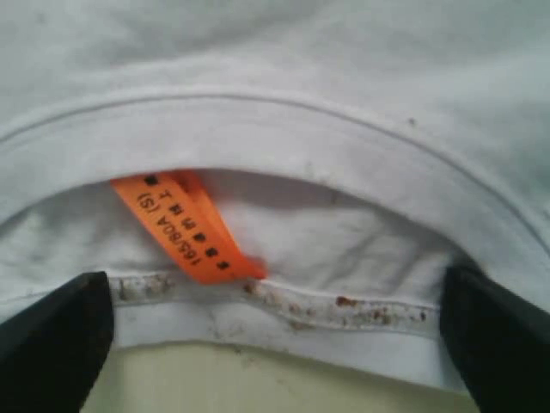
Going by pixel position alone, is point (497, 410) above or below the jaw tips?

Point (497, 410) appears below the jaw tips in the photo.

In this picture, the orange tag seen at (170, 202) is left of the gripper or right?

Left!

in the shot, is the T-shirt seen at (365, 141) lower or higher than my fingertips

In the shot, the T-shirt seen at (365, 141) appears higher than the fingertips.

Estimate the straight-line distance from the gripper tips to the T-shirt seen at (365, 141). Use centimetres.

It's 5.1 centimetres.

